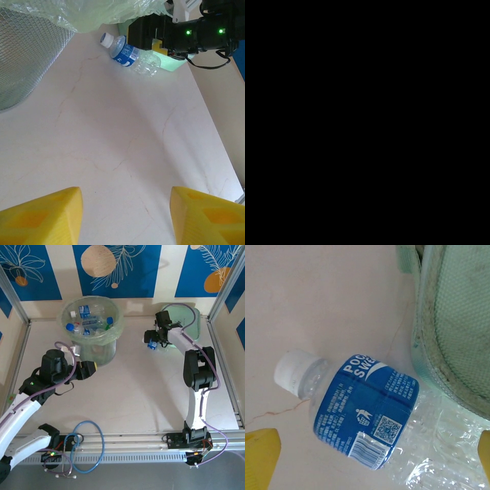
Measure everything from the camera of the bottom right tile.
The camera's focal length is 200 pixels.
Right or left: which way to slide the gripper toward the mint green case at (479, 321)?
My answer: right.
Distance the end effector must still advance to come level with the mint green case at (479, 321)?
I'd say 0.008 metres.
